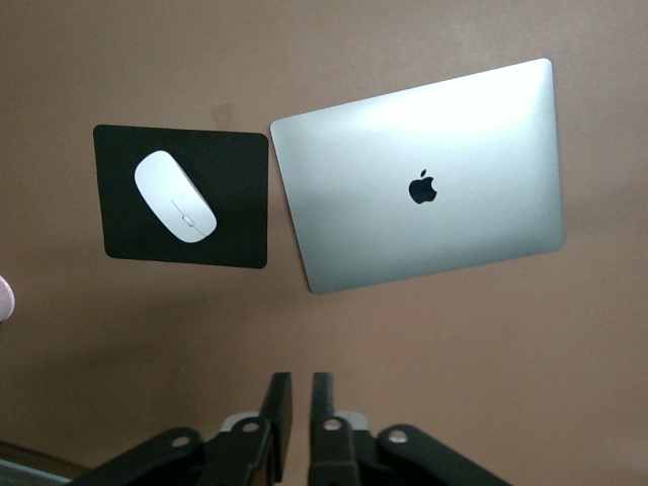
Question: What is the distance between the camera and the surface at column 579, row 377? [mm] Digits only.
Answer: 501

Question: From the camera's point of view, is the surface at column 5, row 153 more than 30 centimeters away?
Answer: Yes.

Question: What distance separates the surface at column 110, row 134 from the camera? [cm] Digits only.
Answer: 45.1

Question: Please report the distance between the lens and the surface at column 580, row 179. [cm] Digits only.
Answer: 43.5

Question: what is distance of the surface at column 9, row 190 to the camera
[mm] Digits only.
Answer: 477

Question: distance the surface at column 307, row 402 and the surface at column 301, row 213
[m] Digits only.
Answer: 0.264

